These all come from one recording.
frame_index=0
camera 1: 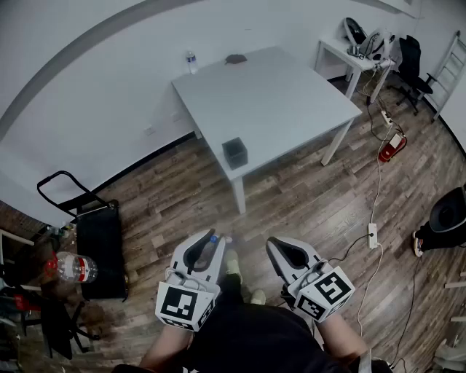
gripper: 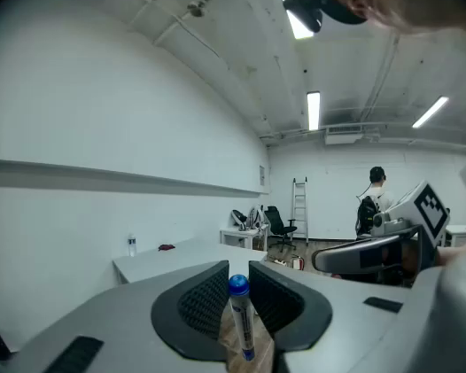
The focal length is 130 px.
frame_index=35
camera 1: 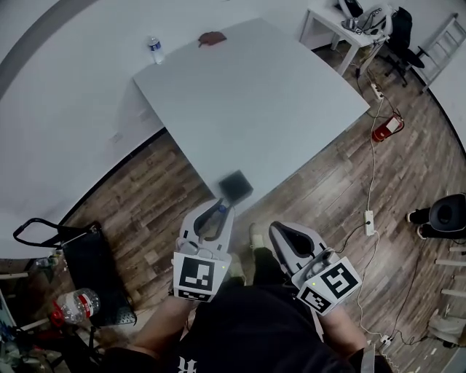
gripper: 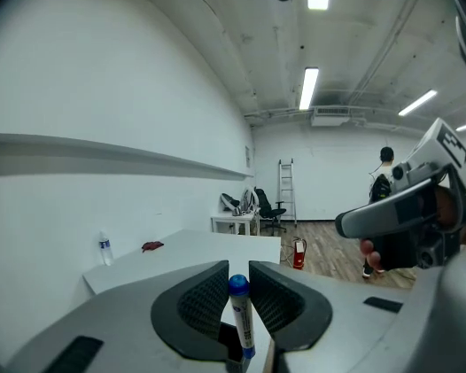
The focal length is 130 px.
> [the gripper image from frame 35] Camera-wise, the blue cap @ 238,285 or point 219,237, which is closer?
the blue cap @ 238,285
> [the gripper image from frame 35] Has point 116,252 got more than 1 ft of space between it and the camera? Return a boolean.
true
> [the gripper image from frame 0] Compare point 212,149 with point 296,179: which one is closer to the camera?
point 212,149
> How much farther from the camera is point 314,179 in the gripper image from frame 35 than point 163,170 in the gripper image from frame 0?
7.6 ft
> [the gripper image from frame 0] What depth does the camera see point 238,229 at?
6.9 ft
